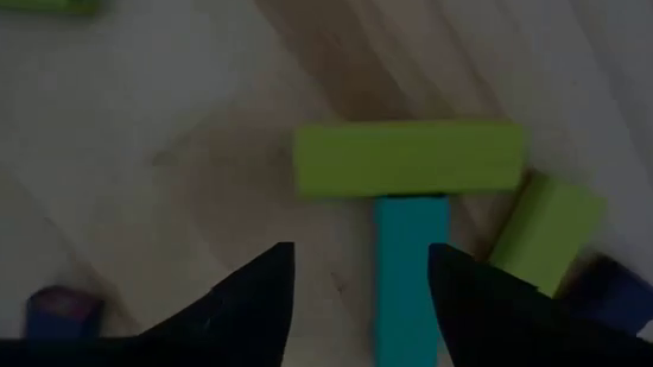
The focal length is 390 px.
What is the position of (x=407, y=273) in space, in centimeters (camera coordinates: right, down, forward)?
(2.9, 3.2, 13.6)

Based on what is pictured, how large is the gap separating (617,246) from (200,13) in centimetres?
17.9

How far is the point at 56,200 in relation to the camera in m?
0.145

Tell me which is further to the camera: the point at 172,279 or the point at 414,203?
the point at 172,279

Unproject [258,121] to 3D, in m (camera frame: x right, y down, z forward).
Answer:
(-0.025, -0.022, 0.139)

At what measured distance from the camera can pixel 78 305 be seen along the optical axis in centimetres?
14.8

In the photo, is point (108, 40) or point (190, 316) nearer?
point (190, 316)

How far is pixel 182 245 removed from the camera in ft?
0.490

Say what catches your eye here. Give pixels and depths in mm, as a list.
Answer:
- yellow-green block [409,158]: 126 mm
- cyan block [409,286]: 137 mm

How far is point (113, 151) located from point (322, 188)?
0.261ft

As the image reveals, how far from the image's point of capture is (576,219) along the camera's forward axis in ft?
0.433

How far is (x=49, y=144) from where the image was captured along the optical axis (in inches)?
5.53

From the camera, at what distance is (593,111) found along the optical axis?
0.138 meters

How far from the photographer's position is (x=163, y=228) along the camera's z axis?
5.82 inches

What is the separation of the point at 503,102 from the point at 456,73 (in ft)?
0.067

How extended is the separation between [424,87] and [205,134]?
0.080 metres

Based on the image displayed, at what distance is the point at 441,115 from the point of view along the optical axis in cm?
13.8

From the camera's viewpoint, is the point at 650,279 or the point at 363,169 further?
the point at 650,279
